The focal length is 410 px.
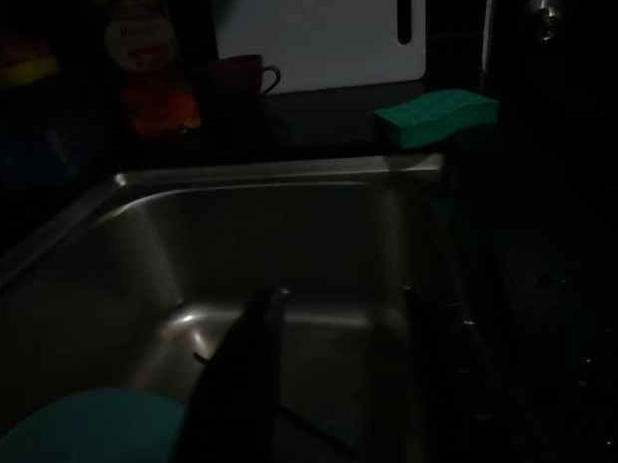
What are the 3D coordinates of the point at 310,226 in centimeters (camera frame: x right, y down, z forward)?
(0.2, -0.6, 46.2)

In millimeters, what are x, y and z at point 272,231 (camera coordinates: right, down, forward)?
(-42, -1, 477)

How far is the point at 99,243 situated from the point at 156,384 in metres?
0.177

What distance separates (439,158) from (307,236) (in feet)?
0.556

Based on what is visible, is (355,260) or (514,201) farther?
(355,260)

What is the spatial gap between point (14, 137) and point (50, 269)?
0.166 meters

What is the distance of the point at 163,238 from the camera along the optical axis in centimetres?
49.3

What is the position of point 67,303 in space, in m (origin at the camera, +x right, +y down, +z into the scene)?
(-0.236, 0.070, 0.397)

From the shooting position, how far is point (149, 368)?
1.601ft

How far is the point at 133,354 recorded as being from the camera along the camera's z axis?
48.5cm

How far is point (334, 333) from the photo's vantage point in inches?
19.18

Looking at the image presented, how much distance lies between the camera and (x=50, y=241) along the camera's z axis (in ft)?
1.280

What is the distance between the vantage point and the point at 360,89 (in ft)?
1.883

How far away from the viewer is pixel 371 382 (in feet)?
1.418

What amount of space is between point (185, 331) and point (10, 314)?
211 mm

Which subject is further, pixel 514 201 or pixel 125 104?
pixel 125 104

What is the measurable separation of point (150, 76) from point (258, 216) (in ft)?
0.745

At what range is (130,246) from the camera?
18.45 inches

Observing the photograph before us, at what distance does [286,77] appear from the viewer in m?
0.612

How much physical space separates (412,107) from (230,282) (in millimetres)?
310

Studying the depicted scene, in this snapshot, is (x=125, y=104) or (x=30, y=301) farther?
(x=125, y=104)
